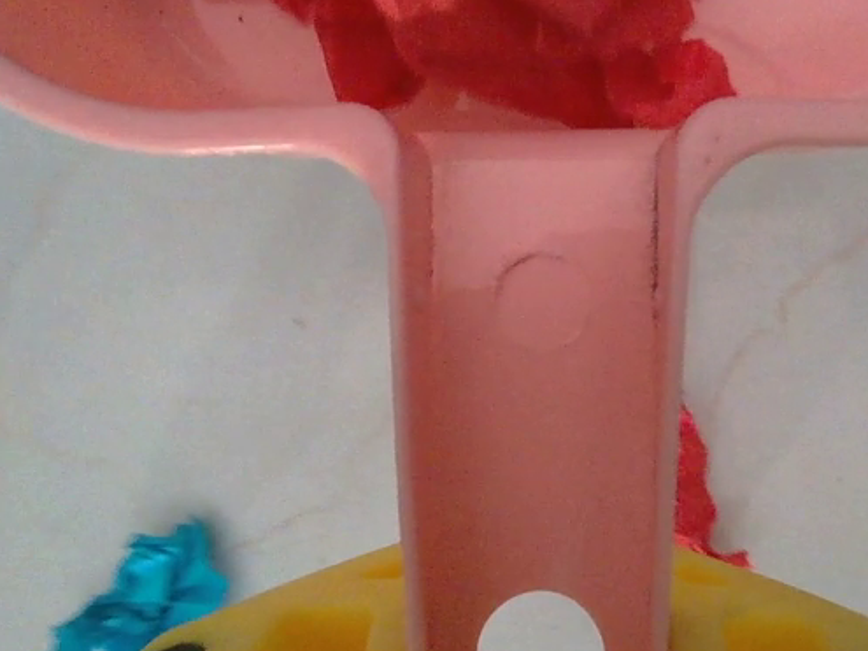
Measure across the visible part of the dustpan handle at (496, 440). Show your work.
True size ~ 2.4 cm
Opposite edges: (399, 441), (674, 439)
Size in pixels = sqrt((674 - 399)**2 + (441 - 439)**2) = 275 px
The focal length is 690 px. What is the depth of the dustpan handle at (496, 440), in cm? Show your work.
Depth = focal length * true size / size in pixels = 690 * 2.4 / 275 = 6.0 cm
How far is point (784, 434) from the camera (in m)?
0.23
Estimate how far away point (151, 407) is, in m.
0.26
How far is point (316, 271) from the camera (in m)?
0.26
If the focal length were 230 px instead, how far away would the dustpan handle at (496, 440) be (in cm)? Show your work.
Depth = focal length * true size / size in pixels = 230 * 2.4 / 275 = 2.0 cm
